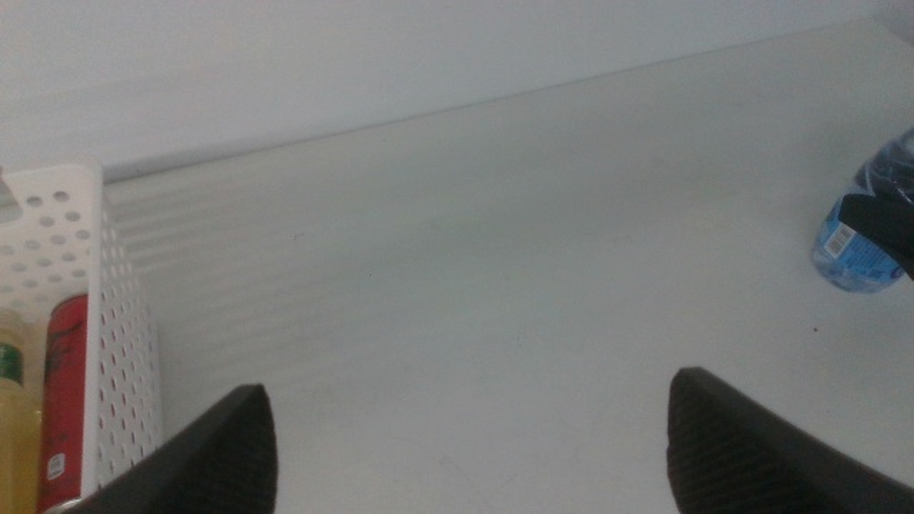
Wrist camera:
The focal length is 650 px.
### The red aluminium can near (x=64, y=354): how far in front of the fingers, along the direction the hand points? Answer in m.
about 0.256 m

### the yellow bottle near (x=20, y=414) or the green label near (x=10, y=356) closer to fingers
the yellow bottle

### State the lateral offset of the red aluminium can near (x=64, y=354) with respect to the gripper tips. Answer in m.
left 0.248 m

